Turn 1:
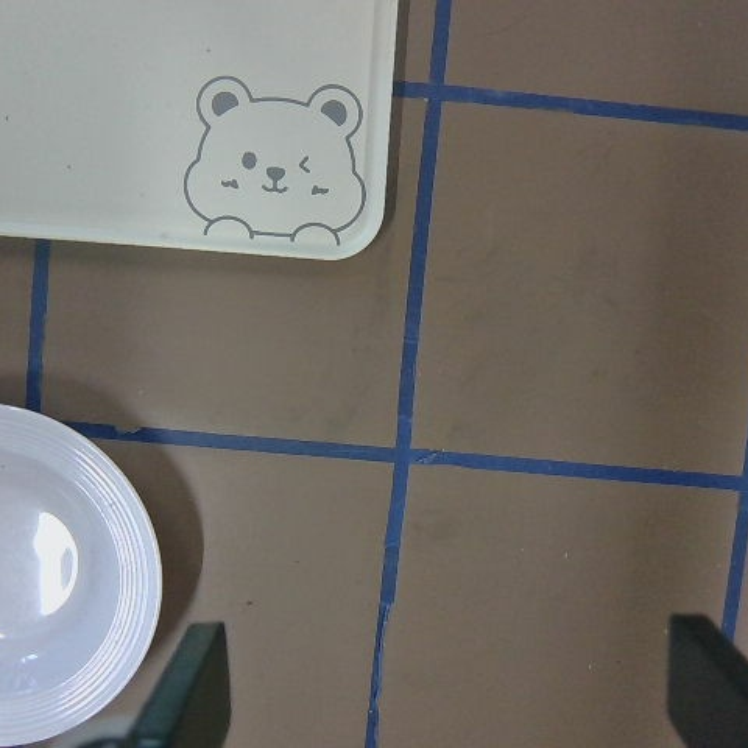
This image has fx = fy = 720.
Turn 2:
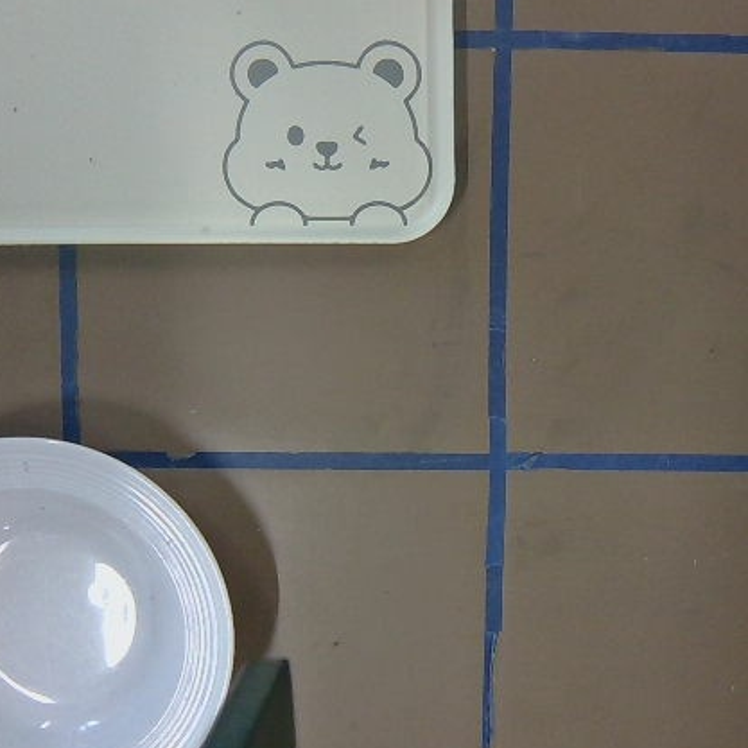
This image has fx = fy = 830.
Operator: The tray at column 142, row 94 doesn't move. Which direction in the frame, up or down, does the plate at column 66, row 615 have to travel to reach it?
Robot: up
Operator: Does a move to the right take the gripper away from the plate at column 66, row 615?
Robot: yes
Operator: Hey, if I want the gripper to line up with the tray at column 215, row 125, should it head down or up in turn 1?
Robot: up
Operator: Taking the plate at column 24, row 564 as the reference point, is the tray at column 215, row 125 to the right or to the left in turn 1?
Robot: right
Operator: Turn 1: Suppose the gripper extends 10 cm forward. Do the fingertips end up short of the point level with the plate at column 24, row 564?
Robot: yes
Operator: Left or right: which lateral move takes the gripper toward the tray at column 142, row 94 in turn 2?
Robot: left
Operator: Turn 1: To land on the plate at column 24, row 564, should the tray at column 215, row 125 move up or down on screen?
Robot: down
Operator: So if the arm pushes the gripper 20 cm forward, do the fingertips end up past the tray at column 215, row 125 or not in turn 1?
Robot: no
